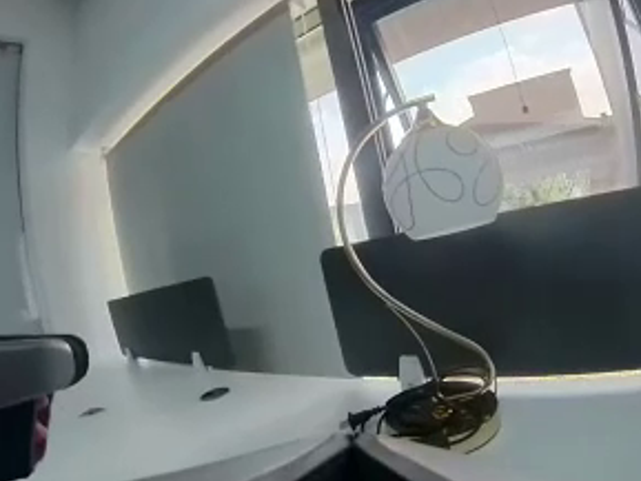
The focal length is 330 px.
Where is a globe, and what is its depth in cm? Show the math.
Position in the image: (442, 185)
Endpoints: (384, 190), (498, 162)
Apparent size = √((498 − 384)² + (190 − 162)²) = 117 px
Physical size ≈ 11.7 cm
Depth = focal length × physical size ÷ apparent size = 330 × 11.7 ÷ 117 = 33.0 cm
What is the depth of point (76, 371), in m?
0.125
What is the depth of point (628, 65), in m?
0.674
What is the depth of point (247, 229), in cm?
90.2
